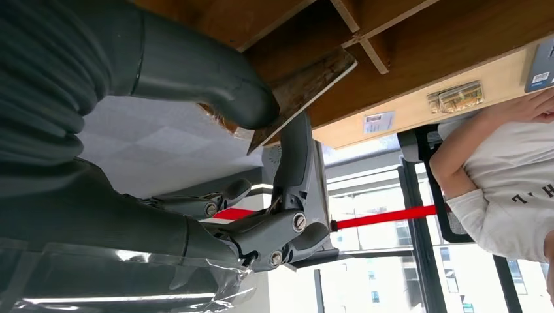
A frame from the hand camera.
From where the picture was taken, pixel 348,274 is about 12.3 ft away.
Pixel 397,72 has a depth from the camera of 0.5 ft.
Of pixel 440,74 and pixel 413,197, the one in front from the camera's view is pixel 440,74.
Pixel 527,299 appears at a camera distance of 8.8 ft.
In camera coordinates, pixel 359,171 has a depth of 11.6 ft.
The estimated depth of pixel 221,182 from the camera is 12.4 ft.
